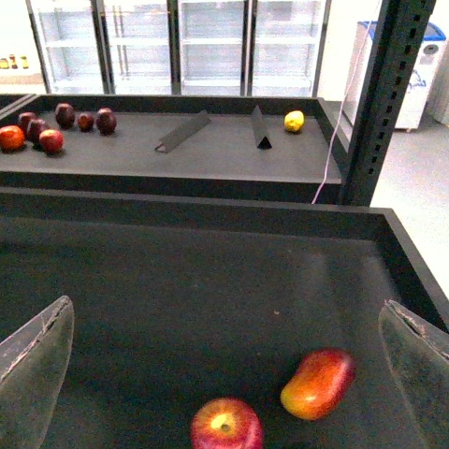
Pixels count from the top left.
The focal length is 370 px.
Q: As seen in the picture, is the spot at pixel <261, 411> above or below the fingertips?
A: below
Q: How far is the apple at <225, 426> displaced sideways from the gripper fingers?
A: 2.5 cm to the right
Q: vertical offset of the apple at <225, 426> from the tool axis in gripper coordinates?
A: 32.1 cm down
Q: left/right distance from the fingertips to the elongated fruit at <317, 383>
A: 14.1 cm to the right
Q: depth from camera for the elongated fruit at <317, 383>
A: 45.6 cm
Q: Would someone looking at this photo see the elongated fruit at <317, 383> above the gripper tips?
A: no
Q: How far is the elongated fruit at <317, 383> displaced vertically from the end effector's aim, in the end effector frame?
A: 32.4 cm down
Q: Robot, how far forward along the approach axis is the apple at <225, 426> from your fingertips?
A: 16.7 cm
